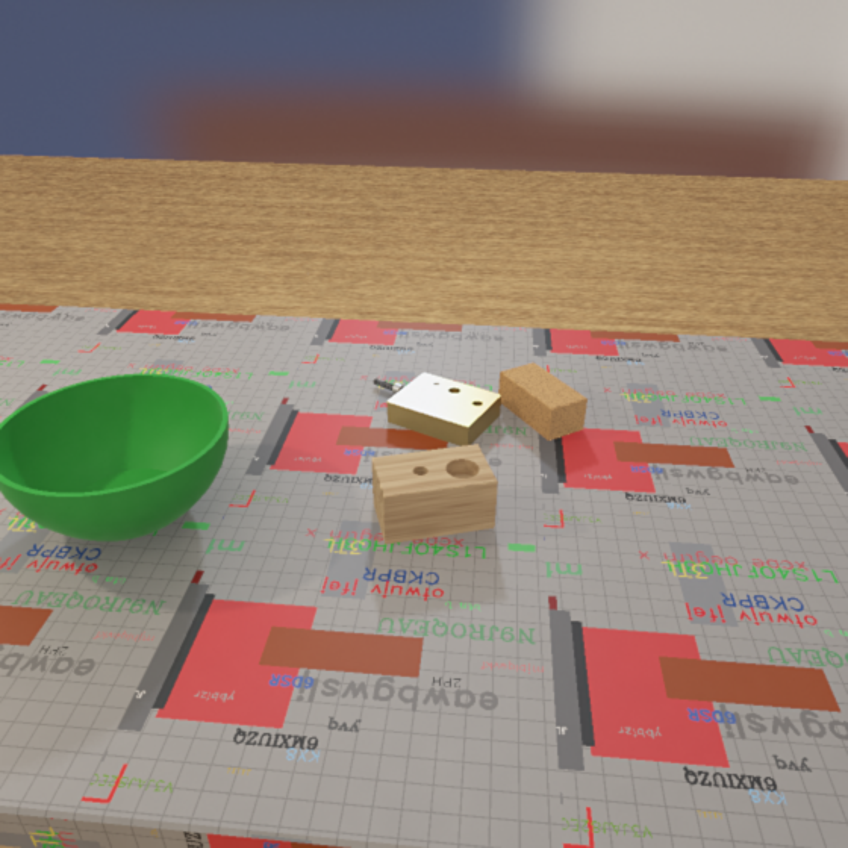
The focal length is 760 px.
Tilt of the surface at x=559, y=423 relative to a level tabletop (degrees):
90
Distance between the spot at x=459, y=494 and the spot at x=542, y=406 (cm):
13.1
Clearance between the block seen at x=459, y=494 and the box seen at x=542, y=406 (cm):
8.1
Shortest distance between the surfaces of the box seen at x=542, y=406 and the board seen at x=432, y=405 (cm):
1.0
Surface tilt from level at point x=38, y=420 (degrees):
81
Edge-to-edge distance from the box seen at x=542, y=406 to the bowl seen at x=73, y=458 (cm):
21.8
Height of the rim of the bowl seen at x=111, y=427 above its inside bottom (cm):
5.5
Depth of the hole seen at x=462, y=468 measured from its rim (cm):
1.1
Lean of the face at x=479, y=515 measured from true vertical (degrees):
0
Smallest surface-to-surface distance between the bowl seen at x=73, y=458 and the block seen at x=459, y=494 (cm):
8.8
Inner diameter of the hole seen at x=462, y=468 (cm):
2.1
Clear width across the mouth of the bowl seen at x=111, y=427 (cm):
12.9
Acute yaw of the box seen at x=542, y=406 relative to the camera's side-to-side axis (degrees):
61
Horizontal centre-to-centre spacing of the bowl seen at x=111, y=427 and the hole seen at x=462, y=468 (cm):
21.0
